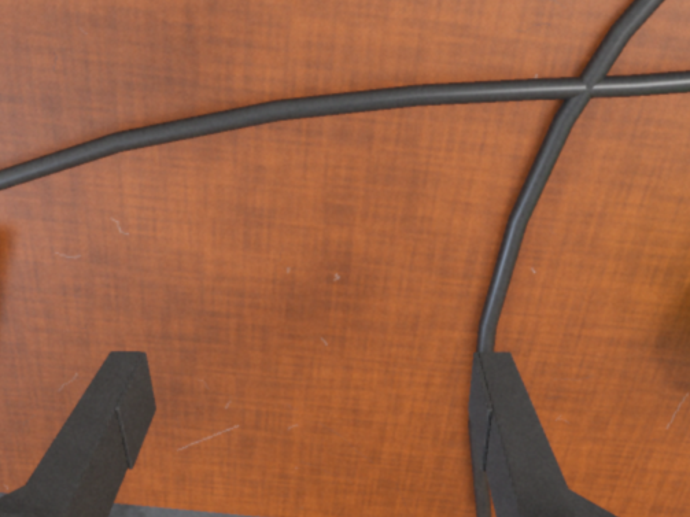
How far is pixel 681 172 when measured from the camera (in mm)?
207

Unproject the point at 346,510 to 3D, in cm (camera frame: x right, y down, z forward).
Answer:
(0.1, 10.5, 28.0)

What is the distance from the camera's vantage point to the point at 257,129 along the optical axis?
0.673 feet

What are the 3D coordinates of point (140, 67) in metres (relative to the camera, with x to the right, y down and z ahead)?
(-0.060, -0.056, 0.198)

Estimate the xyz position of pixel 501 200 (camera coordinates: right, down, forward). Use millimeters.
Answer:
(49, -18, 214)

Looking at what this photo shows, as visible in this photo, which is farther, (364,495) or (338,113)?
(364,495)

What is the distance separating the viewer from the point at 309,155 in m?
0.208

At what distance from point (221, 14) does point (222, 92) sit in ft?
0.072

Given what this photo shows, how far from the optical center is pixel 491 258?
22.3 centimetres

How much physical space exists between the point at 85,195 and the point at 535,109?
0.468 feet

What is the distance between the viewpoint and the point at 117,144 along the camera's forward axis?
0.202m

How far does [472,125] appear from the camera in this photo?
0.202 meters

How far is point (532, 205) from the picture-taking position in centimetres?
20.7

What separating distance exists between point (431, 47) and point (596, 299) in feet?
0.336

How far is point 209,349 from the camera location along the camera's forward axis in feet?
0.801

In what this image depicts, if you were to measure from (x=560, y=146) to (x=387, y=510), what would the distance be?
166 mm

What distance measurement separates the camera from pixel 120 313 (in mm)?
238

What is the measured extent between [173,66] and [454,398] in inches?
5.94

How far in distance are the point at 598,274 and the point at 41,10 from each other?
189mm

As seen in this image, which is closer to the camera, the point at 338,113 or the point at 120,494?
the point at 338,113

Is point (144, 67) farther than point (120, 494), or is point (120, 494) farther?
point (120, 494)
